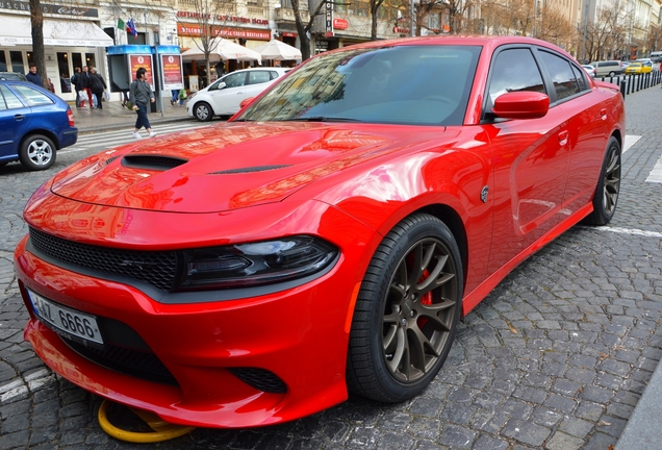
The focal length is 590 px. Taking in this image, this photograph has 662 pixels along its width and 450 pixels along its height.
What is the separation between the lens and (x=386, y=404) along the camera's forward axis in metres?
2.41

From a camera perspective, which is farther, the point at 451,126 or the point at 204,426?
the point at 451,126

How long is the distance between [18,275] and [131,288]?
32.6 inches

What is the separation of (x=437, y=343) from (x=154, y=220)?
1.34 metres

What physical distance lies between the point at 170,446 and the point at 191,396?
395 mm

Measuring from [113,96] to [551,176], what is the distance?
28.4 m

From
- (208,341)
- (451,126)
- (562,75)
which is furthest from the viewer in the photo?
(562,75)

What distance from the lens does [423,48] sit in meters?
3.45

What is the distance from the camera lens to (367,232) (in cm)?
206

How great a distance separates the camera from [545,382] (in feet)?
8.55

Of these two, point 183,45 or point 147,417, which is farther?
point 183,45

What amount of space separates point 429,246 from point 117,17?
3062 centimetres

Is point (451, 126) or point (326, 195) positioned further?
point (451, 126)

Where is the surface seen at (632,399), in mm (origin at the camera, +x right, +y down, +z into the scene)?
(1264, 731, 2467)

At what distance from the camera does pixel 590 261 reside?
14.0ft

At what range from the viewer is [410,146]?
8.30 ft

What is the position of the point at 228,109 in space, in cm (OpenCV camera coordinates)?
(-328, -368, 1883)

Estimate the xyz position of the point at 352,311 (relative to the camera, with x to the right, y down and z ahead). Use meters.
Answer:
(0.07, 0.30, 2.02)

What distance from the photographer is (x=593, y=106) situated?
432 cm

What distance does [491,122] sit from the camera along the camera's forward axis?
3.03 meters

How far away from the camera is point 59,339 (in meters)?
2.38

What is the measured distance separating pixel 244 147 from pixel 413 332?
1087 millimetres

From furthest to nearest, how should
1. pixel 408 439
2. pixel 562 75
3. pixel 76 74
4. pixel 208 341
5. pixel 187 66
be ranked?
pixel 187 66, pixel 76 74, pixel 562 75, pixel 408 439, pixel 208 341
